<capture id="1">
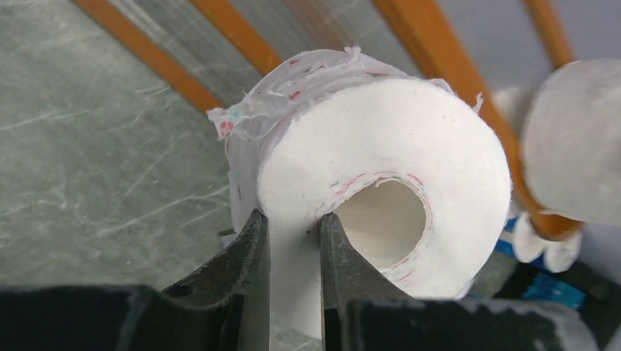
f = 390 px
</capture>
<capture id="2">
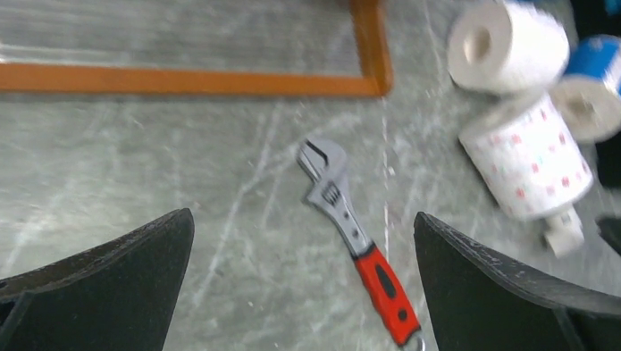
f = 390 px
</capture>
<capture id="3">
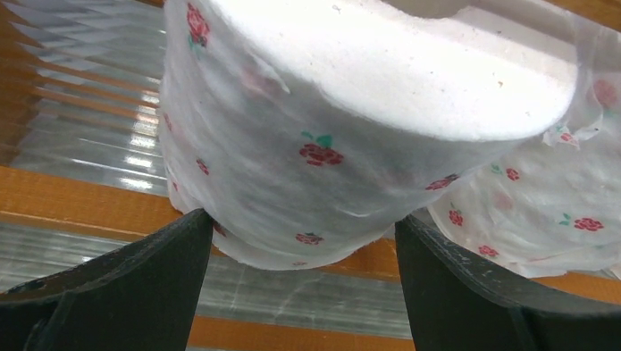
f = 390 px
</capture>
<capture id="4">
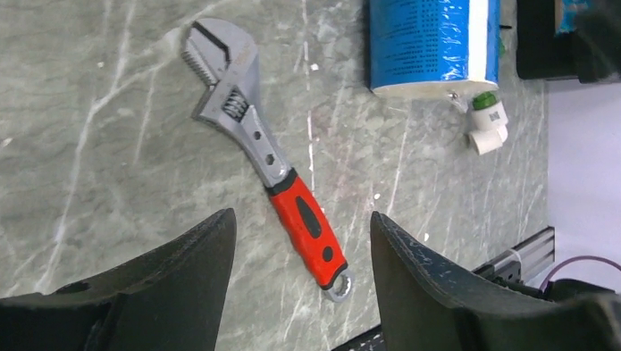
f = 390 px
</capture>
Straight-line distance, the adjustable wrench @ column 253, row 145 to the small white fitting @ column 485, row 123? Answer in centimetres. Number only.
32.6

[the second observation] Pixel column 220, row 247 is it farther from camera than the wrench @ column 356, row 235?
No.

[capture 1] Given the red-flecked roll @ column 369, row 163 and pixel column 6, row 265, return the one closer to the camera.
red-flecked roll @ column 369, row 163

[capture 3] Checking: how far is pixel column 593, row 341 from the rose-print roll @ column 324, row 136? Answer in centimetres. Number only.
5.5

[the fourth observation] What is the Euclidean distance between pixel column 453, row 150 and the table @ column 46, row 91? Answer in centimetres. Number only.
42.5

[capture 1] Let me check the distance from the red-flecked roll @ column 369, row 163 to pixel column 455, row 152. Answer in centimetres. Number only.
3.3

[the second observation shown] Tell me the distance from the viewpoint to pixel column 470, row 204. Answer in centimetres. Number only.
48.4

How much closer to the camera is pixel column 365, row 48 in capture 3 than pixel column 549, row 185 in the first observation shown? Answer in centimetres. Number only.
18.6

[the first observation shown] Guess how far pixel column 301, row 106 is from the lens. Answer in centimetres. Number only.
13.3

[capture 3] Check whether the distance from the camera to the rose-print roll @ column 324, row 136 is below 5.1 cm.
No.

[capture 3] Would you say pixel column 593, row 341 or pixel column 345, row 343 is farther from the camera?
pixel column 345, row 343

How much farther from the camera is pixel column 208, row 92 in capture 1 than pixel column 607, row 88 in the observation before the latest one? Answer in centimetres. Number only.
33.3

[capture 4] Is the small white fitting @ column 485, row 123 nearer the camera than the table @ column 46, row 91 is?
No.

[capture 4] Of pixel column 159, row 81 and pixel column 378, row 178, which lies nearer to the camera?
pixel column 159, row 81

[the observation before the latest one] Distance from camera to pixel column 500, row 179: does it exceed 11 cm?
Yes.

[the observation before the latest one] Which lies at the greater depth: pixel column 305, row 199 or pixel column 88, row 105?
pixel column 88, row 105

